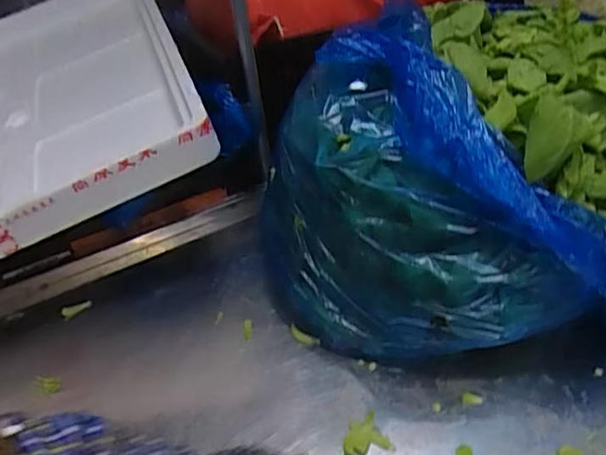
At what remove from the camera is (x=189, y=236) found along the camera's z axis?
864 mm

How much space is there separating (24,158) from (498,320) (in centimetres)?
77.0

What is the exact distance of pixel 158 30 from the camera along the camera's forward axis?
90.5cm

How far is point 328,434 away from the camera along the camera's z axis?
550mm

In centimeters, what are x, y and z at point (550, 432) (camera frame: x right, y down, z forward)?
(23.2, 19.2, 51.4)

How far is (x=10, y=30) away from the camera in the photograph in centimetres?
104.3

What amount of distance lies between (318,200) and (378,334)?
0.489ft

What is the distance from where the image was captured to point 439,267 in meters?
0.515

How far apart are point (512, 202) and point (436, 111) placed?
0.101m

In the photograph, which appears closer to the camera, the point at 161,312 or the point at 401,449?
the point at 401,449

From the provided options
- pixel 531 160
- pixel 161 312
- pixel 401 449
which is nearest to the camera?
pixel 531 160

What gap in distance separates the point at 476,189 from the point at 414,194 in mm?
56

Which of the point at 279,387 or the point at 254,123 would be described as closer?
the point at 279,387

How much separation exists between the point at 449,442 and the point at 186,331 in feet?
1.130

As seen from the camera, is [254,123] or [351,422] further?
[254,123]

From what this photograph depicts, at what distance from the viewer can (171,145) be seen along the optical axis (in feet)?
2.077

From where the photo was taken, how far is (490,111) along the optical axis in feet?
1.682

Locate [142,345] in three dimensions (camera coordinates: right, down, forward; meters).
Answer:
(-0.188, 0.141, 0.722)

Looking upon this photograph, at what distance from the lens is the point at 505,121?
500 mm

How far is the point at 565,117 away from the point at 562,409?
0.928 feet

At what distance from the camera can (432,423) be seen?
0.547 meters

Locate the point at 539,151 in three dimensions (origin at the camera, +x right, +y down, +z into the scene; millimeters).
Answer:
(197, -63, 457)

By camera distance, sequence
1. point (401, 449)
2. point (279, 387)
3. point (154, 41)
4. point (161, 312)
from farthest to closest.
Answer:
point (154, 41) → point (161, 312) → point (279, 387) → point (401, 449)
